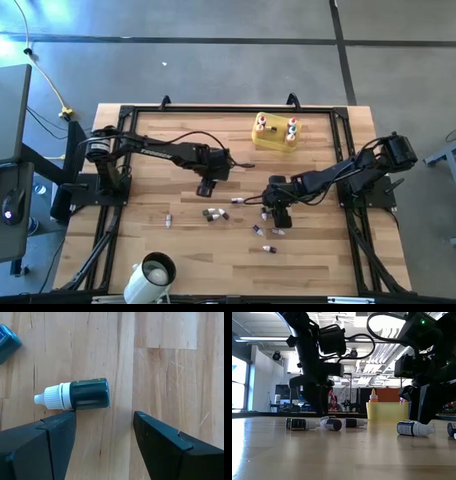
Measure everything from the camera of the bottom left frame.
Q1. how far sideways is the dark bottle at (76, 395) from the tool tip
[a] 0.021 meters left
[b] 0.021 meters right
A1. a

